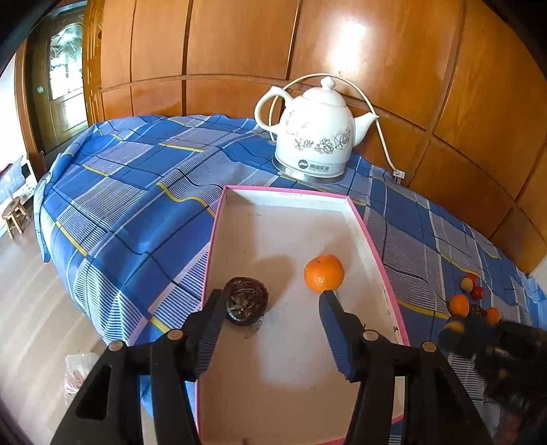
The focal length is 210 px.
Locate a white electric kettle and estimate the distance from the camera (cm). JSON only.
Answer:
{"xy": [316, 136], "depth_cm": 31.4}

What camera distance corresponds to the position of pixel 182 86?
1.770 feet

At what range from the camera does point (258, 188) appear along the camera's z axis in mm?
288

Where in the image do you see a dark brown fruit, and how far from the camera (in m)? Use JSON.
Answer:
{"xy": [246, 300], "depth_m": 0.175}

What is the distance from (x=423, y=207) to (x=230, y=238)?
1.441 ft

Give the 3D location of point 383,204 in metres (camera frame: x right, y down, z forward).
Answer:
(0.211, -0.064, 0.353)

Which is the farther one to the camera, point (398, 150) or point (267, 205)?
point (398, 150)

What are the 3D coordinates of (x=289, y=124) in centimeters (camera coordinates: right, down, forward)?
(3.1, -20.0, 32.9)

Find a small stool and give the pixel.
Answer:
(13, 213)

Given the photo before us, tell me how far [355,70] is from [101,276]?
0.609 metres

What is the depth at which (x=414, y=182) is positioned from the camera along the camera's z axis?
1.492ft

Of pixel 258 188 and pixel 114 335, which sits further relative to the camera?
pixel 258 188

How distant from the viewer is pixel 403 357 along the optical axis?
0.062 meters

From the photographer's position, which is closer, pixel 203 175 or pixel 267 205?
pixel 267 205

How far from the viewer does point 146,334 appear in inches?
6.27

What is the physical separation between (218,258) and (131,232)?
12.7 cm

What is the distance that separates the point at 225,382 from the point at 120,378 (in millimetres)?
122

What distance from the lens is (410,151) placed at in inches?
16.25

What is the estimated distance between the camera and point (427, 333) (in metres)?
0.186

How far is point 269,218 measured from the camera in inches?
11.20
